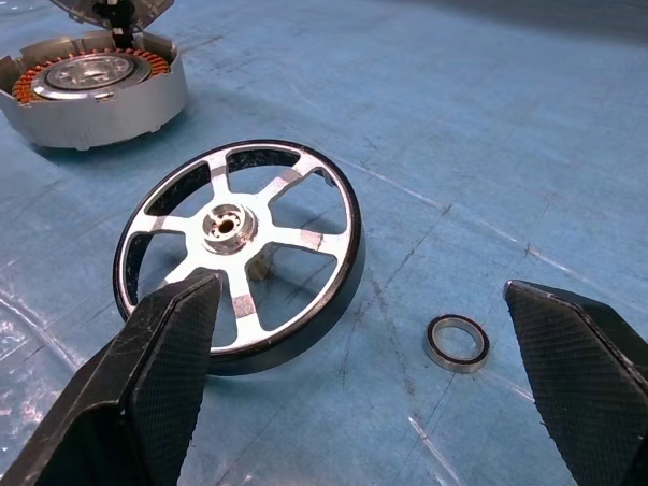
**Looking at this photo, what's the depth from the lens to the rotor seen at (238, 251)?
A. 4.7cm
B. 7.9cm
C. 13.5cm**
C

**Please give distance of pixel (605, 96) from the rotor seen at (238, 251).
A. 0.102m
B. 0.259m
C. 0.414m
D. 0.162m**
B

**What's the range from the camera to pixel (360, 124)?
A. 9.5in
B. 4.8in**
A

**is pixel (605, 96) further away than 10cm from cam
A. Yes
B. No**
A

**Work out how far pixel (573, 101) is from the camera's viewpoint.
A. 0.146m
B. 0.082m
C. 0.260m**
C

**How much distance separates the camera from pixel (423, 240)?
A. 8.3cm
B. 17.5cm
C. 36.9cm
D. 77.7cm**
B

